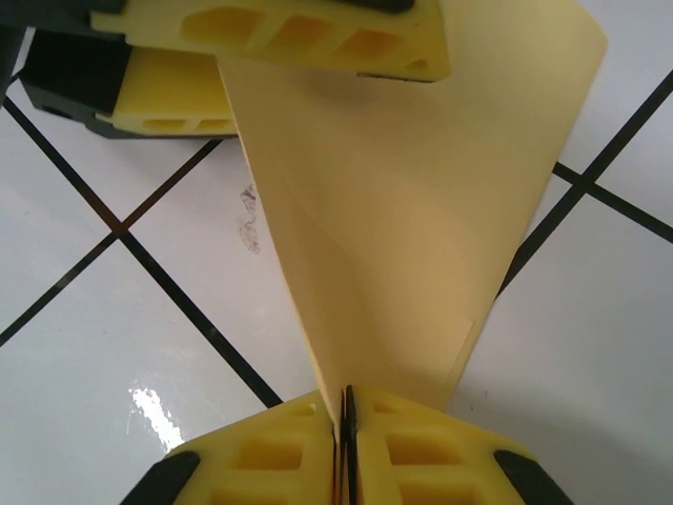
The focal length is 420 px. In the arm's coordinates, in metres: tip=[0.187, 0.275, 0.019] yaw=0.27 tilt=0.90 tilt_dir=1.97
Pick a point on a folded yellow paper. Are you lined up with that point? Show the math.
Folded yellow paper: pixel (422, 210)
Spot straight below the gripper: (352, 413)
Offset right in the picture: about 0.022 m
Offset up in the picture: about 0.051 m
Picture right, in the arm's axes = (cos(yaw), sin(yaw)) = (cos(0.27), sin(0.27)) = (0.964, 0.267)
Picture up, in the arm's axes = (-sin(yaw), cos(yaw)) = (-0.267, 0.964)
Move = offset right * picture right + offset up * picture up = 0.022 * (0.964, 0.267) + 0.051 * (-0.267, 0.964) = (0.008, 0.055) m
Goal = tip + move = (0.187, 0.275) + (0.008, 0.055) = (0.195, 0.330) m
Length of the move = sqrt(0.008^2 + 0.055^2) = 0.056 m
Lined up (within 0.02 m)? 0.056 >= 0.02, so no
